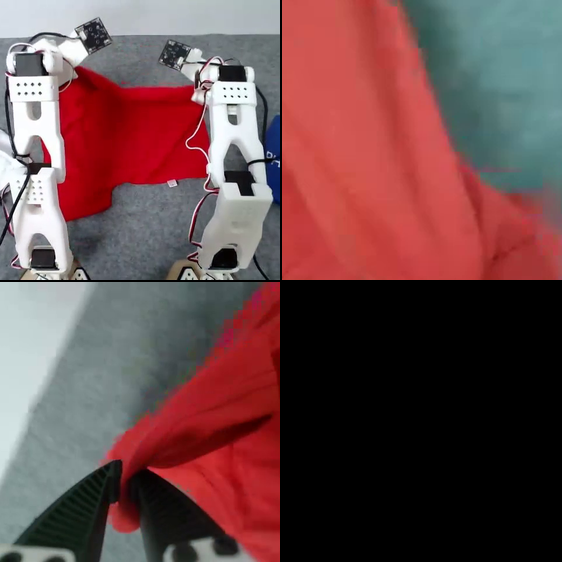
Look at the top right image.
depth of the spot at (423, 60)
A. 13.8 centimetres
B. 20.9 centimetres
B
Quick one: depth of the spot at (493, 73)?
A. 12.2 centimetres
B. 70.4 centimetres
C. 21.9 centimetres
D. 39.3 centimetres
C
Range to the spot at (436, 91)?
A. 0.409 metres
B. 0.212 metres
B
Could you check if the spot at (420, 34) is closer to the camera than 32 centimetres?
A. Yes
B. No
A
